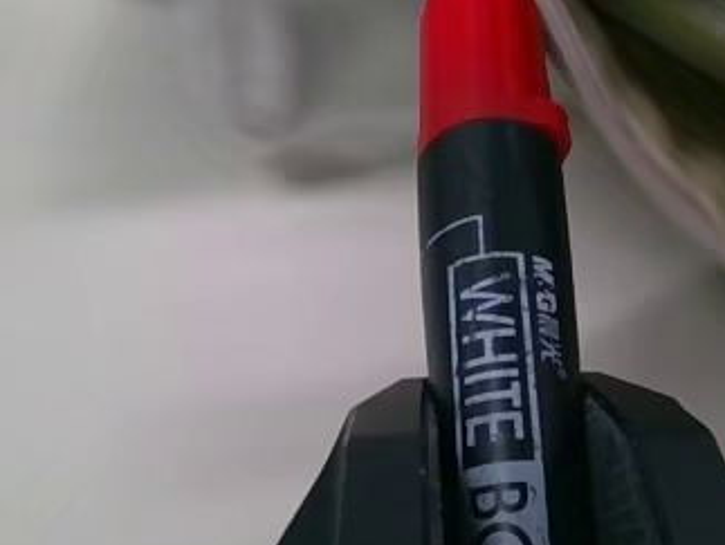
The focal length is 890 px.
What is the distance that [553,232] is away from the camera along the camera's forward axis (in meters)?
0.10

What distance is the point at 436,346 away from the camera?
0.09 meters

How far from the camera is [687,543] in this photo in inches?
2.40

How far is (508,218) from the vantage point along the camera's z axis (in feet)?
0.31

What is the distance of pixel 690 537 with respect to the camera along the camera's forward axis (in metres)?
0.06

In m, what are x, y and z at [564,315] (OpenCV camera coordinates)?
(0.021, 0.004, 0.090)

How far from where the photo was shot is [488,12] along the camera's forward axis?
0.11 metres

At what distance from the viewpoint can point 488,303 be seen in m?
0.09

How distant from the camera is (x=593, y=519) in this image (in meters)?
0.08

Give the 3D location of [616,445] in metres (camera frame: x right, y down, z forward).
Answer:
(0.022, 0.015, 0.075)

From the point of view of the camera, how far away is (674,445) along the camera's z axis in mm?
72
